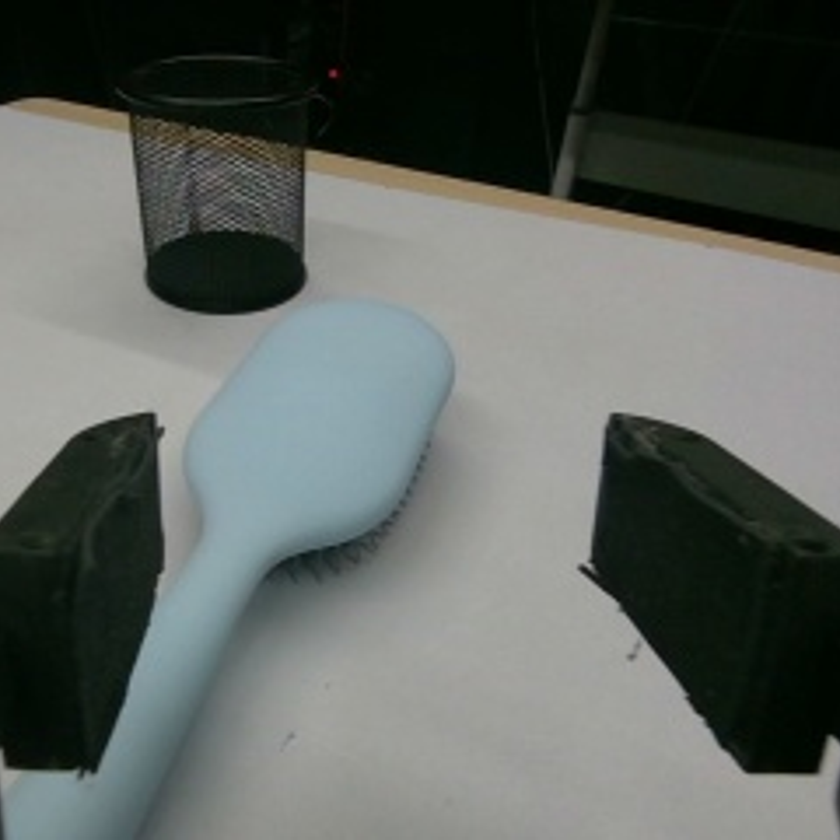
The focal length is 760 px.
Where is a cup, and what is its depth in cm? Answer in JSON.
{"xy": [218, 106], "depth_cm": 30.7}
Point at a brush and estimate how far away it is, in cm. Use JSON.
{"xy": [313, 428], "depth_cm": 23.8}
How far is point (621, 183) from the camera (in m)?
1.65
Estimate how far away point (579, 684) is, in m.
0.21
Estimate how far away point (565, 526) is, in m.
0.26
